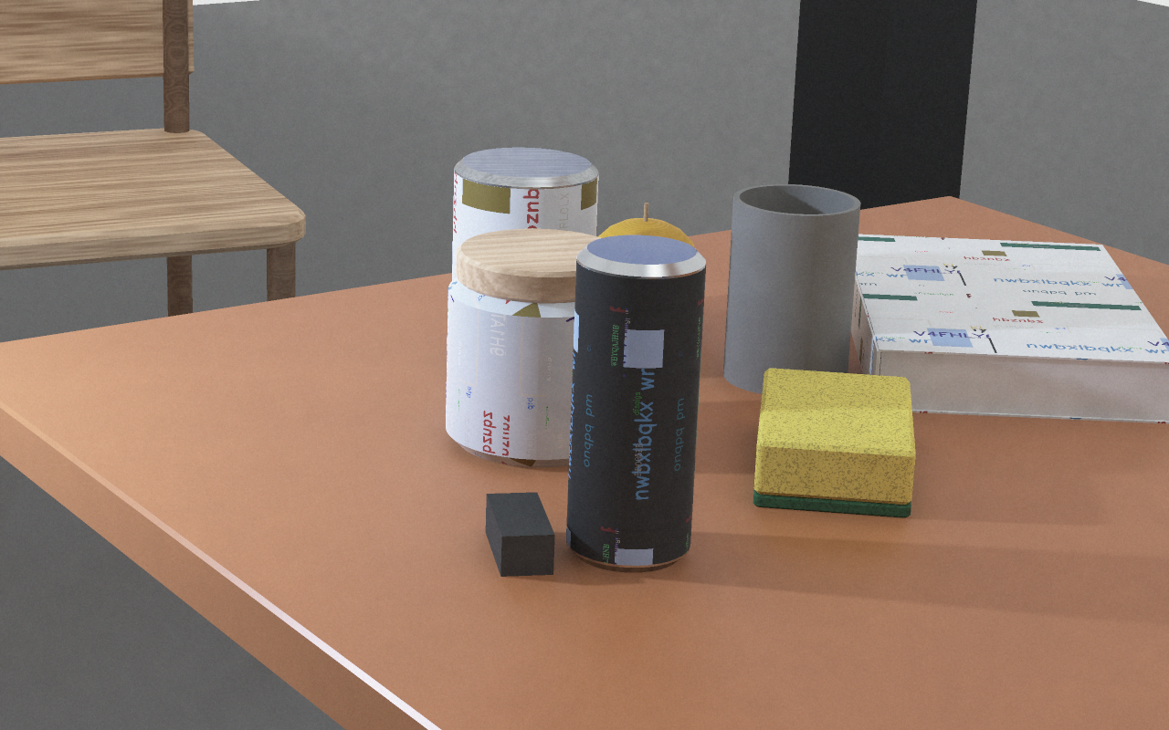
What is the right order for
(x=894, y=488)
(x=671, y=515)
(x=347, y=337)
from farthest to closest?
1. (x=347, y=337)
2. (x=894, y=488)
3. (x=671, y=515)

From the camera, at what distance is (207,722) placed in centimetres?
224.2

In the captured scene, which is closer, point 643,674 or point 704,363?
point 643,674

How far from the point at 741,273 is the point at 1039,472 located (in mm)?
188

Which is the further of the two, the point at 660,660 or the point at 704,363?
the point at 704,363

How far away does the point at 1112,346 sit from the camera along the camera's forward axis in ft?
3.91

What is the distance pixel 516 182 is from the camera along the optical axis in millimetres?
1164

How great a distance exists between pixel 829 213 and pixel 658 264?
1.010ft

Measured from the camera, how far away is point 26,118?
15.391 feet

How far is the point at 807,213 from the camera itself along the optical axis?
1230 millimetres

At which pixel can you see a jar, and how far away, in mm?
(513, 345), 1065 mm

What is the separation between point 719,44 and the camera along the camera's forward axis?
5.75m

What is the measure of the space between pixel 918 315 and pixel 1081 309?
0.306 ft

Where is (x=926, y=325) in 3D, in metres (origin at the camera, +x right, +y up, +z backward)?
(0.178, 0.021, -1.215)

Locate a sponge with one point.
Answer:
[835, 443]

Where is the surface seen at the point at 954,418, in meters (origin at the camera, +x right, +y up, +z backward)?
(0.187, -0.027, -1.177)

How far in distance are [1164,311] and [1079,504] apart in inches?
13.22

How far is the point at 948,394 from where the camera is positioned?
1.18 metres

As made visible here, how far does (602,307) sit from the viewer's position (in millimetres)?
940
